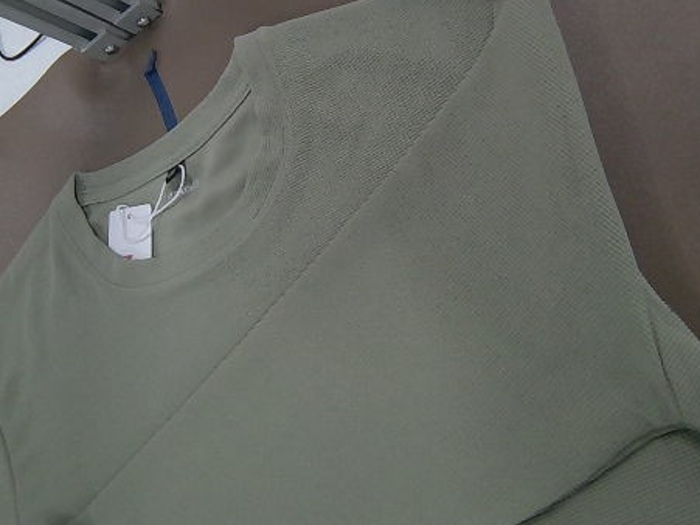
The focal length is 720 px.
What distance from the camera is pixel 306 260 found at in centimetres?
42.1

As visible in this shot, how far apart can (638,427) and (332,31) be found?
0.883 ft

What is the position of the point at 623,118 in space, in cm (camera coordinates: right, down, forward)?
(13.1, -6.9, 34.6)

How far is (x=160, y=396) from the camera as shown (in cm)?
46.3

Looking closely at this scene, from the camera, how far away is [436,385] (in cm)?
37.6

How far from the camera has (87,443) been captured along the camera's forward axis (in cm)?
48.9

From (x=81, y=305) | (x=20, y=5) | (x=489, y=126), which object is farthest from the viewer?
(x=81, y=305)

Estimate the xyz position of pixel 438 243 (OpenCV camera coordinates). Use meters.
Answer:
(0.047, -0.010, 0.382)

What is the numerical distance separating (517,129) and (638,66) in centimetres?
6.3

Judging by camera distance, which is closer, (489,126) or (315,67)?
(489,126)

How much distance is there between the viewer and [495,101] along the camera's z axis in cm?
37.1

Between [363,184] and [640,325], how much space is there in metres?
0.162

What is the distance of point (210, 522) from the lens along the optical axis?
435 mm

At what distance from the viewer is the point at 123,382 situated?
47.8cm

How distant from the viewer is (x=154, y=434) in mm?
464

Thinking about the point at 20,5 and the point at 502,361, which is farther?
the point at 20,5

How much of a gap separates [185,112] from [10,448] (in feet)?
0.911

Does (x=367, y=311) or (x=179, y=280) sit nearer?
(x=367, y=311)

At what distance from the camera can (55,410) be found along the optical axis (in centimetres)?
50.6

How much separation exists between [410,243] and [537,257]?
0.068 metres

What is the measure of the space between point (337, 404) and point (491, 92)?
0.188 m

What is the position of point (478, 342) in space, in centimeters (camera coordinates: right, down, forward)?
(6.5, 4.0, 36.7)

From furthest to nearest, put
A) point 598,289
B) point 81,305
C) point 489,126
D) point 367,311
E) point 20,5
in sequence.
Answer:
point 81,305, point 20,5, point 367,311, point 489,126, point 598,289
